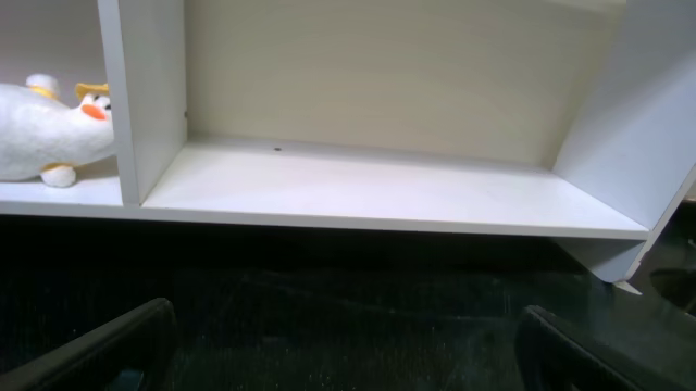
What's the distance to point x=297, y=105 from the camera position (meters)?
approx. 0.463 metres
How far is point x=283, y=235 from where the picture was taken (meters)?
approx. 0.447 metres
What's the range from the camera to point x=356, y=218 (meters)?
approx. 0.322 metres
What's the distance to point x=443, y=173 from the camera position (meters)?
approx. 0.454 metres
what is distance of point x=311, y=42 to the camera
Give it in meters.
approx. 0.432 metres
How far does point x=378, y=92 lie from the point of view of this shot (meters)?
approx. 0.470 metres
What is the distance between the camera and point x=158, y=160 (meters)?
approx. 0.331 metres
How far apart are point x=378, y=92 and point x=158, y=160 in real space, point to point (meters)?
approx. 0.279 metres
